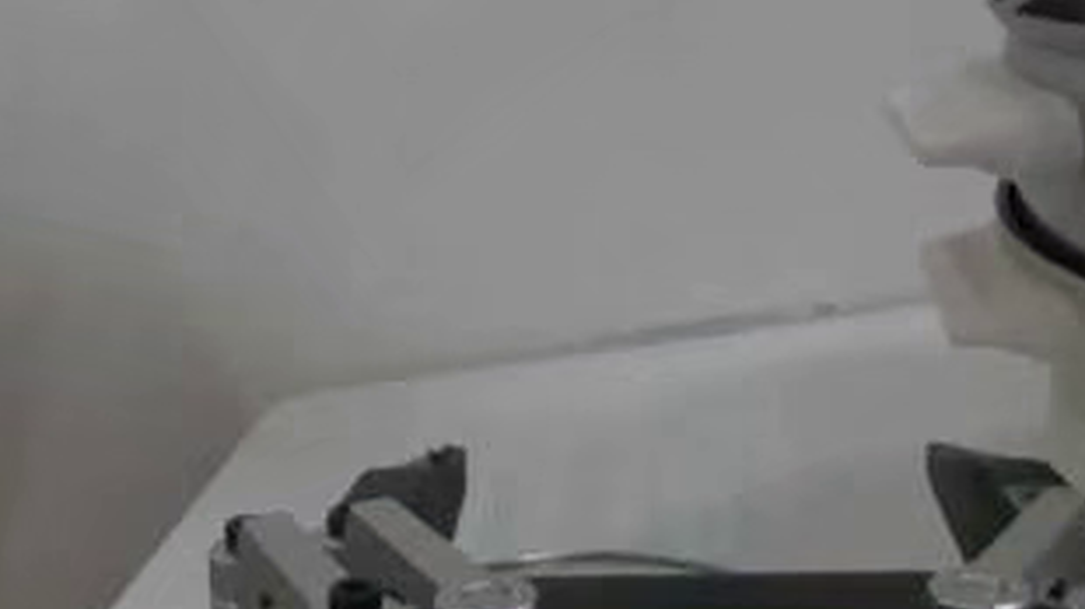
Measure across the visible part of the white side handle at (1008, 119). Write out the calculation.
Actual size ≈ 5.6 cm
Endpoints: (890, 119), (1076, 119)
Size in the image = 1076 - 890 = 186 px
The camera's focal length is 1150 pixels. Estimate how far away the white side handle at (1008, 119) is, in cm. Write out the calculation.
Distance = focal length * actual size / size in the image = 1150 * 5.6 / 186 = 34.6 cm
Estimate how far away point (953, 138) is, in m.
0.328
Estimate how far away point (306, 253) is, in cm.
71.8
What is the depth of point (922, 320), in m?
0.677
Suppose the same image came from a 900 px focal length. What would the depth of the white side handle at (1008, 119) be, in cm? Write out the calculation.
Distance = focal length * actual size / size in the image = 900 * 5.6 / 186 = 27.1 cm
